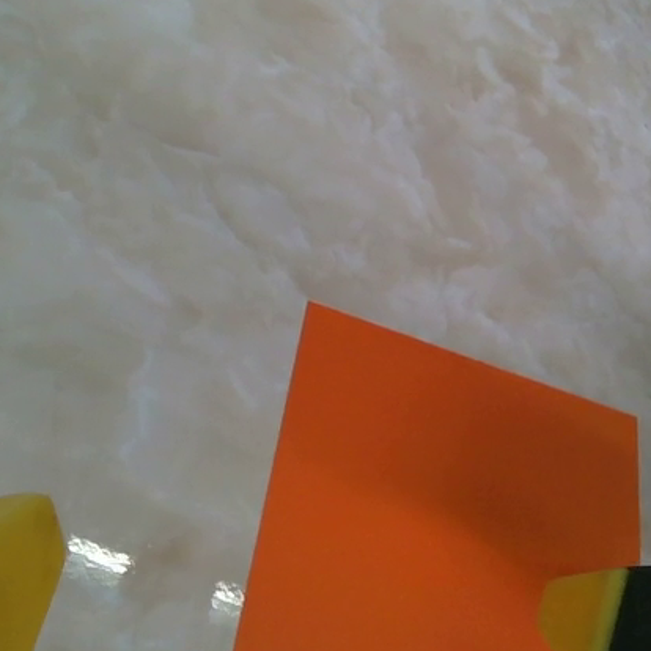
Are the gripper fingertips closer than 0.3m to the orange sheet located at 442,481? yes
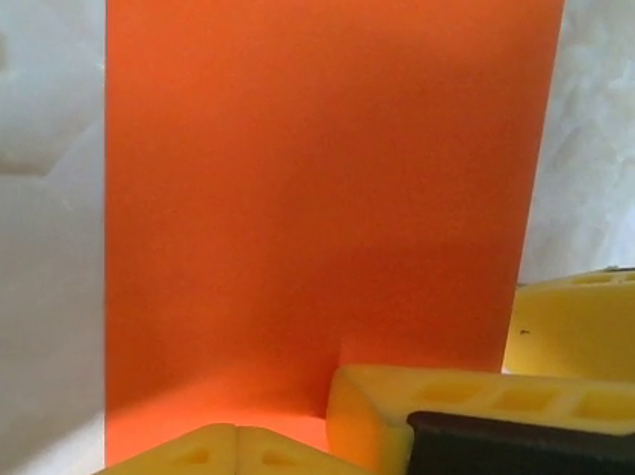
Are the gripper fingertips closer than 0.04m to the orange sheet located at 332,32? no
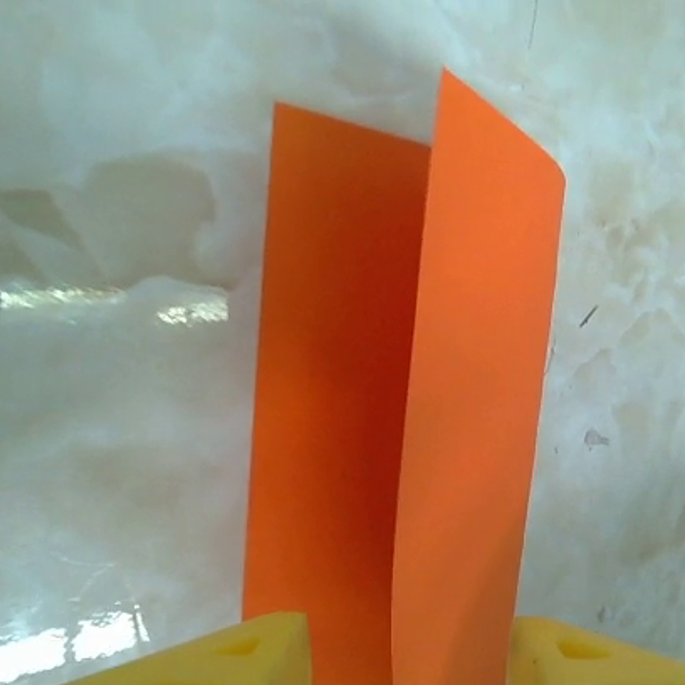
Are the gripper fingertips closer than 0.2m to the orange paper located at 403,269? yes
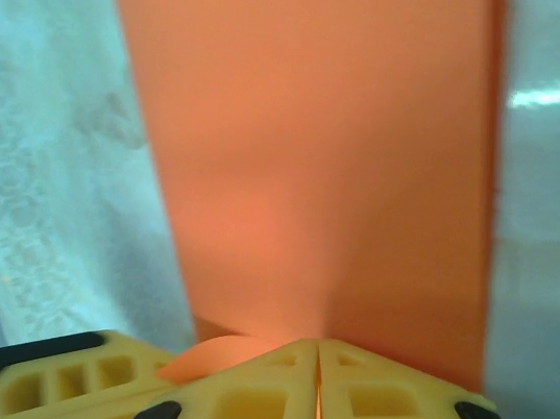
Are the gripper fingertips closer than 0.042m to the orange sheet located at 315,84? no
